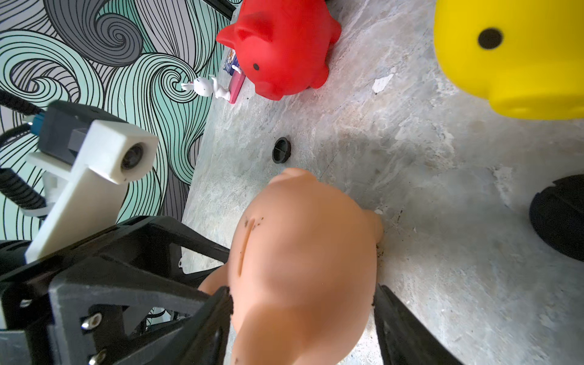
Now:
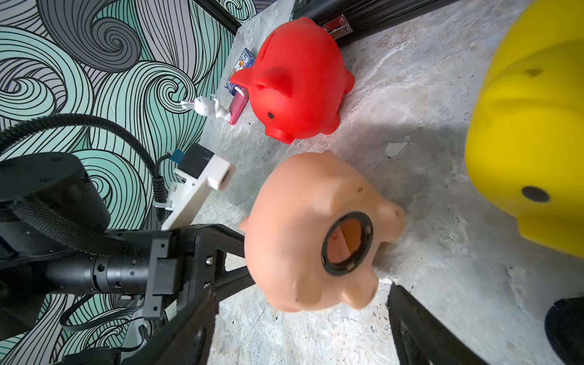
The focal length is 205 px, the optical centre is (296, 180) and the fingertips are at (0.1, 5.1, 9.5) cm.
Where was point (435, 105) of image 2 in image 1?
[419, 30]
